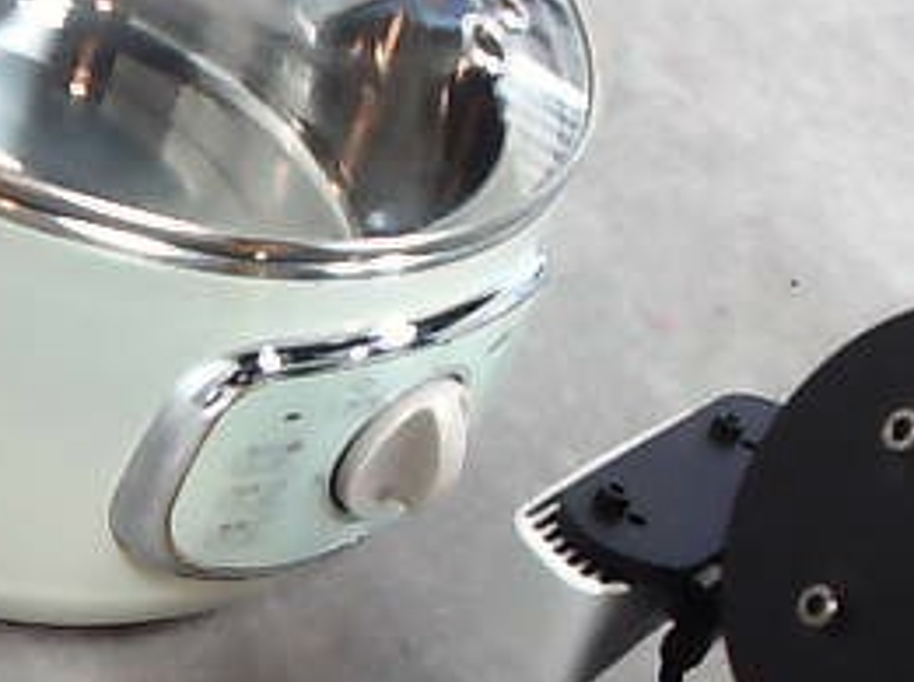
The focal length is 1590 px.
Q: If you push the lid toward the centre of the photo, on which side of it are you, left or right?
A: left
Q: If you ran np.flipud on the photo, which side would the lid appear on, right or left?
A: left
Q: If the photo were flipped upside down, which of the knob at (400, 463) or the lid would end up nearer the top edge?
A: the knob
